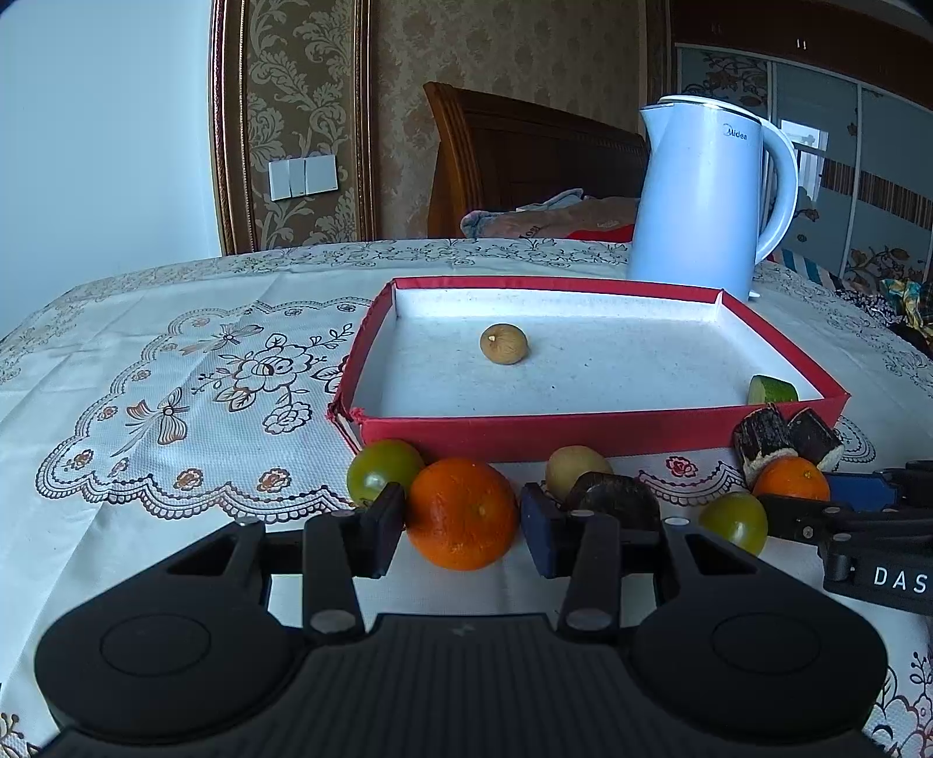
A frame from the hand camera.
Given that the white kettle won't move, must the small brown round fruit @ [505, 344] go left or right to reach it?
right
Looking at the gripper camera image, is the small brown round fruit @ [505, 344] narrower than 5 centimeters? (Y/N)
Y
Judging by the image, which way, down or up, should the red tray @ [583, 429] go to reach the white kettle?
up
Direction in the image for moving the small brown round fruit @ [505, 344] to the white kettle? Answer up or down.
up
